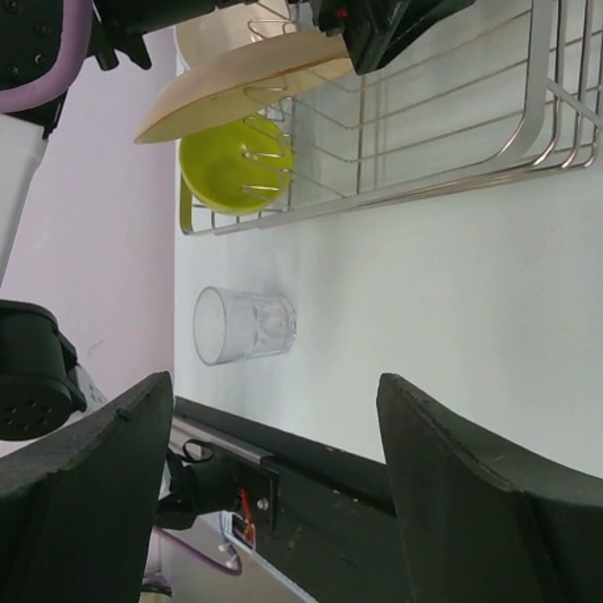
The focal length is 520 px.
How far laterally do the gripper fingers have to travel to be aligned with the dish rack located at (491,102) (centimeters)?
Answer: Best guess: 14.6cm to the right.
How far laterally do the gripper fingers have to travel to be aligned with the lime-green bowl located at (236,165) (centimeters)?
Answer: Best guess: 4.2cm to the left.
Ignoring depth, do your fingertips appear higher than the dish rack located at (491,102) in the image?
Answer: No.
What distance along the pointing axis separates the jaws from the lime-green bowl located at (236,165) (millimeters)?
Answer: 371mm along the approach axis.
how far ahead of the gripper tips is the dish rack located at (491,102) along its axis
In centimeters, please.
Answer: The dish rack located at (491,102) is 25.3cm ahead.
